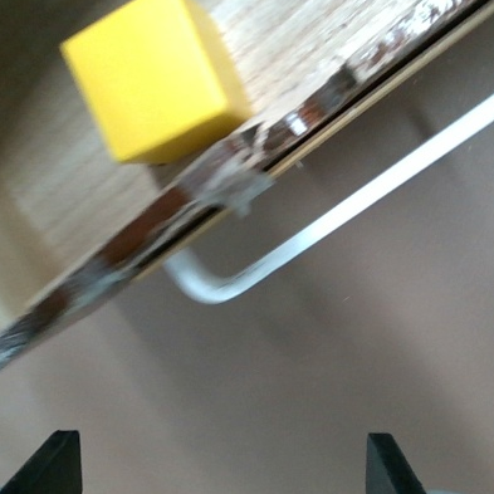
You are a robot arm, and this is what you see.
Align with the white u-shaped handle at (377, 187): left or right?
right

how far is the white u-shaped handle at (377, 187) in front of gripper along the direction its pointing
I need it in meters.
0.027

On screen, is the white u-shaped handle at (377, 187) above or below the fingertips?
above

